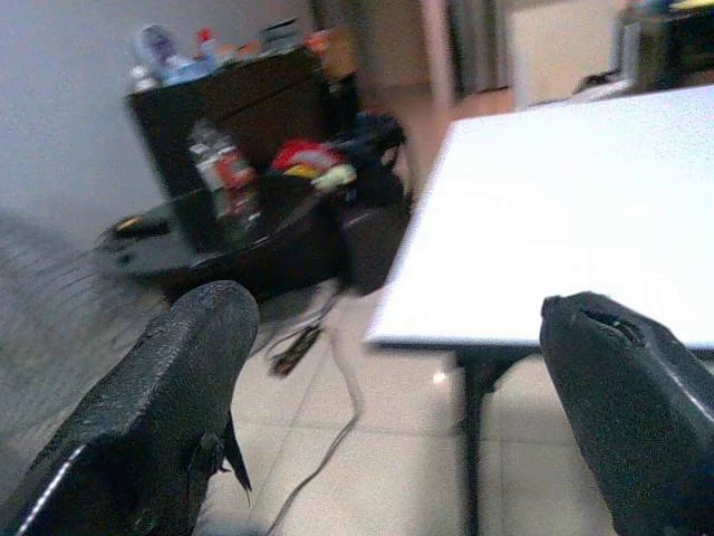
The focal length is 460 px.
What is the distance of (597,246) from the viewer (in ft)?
1.351

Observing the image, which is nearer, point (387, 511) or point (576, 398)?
point (576, 398)

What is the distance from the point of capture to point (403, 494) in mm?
918

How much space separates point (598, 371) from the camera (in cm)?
8.0

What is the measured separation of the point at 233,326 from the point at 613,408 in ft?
0.231

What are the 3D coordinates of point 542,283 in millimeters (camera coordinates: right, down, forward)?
(149, 13, 380)

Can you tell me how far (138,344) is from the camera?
7.8 cm

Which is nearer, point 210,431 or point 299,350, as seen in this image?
point 210,431

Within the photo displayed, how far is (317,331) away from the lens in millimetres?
1429

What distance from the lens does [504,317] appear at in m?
0.351

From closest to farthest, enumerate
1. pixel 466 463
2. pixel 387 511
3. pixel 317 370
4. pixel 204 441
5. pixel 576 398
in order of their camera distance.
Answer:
pixel 204 441 < pixel 576 398 < pixel 466 463 < pixel 387 511 < pixel 317 370

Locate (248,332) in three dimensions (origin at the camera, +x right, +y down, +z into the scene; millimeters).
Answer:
(-26, 15, 103)

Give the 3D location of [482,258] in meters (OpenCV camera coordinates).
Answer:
(0.112, -0.008, 0.430)

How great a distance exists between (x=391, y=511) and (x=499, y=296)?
2.285ft

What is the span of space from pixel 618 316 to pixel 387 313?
303 millimetres

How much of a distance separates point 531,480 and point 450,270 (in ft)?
2.213

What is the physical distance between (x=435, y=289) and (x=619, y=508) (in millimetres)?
331

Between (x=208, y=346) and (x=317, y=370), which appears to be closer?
(x=208, y=346)

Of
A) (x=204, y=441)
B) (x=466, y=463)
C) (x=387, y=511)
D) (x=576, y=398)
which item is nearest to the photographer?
(x=204, y=441)

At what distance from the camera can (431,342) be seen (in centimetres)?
34.1

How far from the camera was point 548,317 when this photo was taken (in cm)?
9.5

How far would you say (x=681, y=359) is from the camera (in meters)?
0.067

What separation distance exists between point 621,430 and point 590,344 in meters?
0.015
